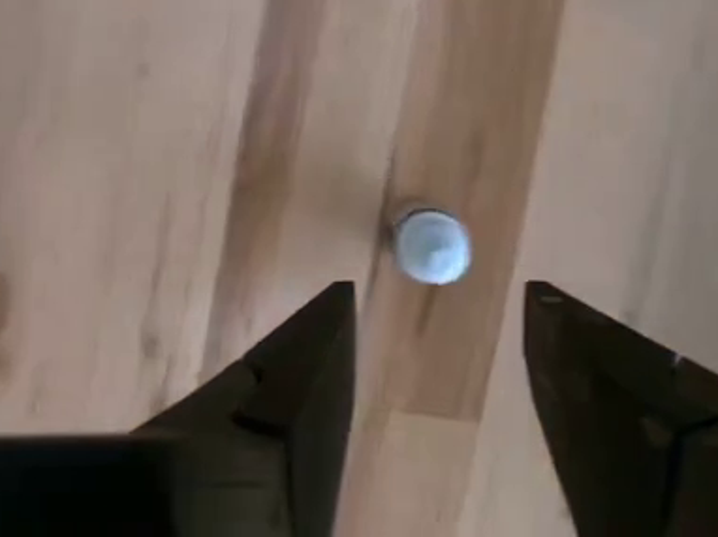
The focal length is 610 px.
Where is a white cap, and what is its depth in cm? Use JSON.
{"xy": [429, 233], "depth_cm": 14.8}
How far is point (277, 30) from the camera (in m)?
0.18
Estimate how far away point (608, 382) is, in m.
0.07
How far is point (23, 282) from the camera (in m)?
0.17
